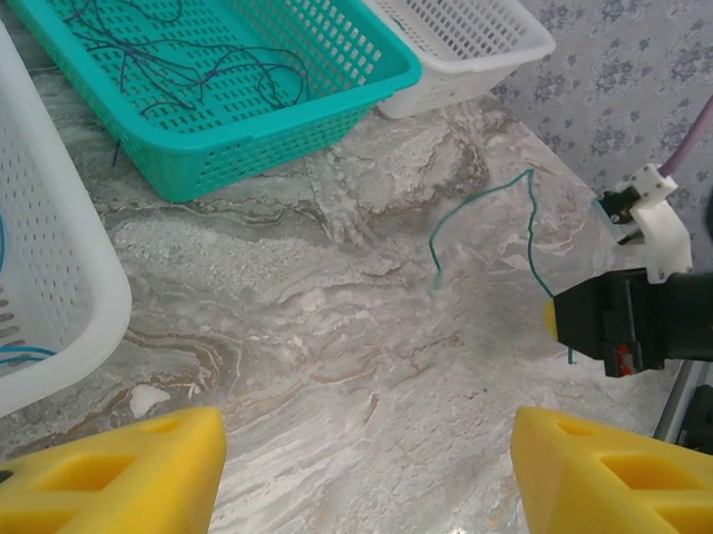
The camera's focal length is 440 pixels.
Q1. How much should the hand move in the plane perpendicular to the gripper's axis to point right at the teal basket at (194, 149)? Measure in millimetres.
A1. left by 97; up by 27

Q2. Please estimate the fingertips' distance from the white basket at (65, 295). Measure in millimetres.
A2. 200

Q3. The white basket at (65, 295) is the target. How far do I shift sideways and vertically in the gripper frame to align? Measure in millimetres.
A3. left by 154; down by 36

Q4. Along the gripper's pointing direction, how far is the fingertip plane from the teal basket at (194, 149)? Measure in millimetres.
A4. 177

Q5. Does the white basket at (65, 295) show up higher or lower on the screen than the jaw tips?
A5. higher

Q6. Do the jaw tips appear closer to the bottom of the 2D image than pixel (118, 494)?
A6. no

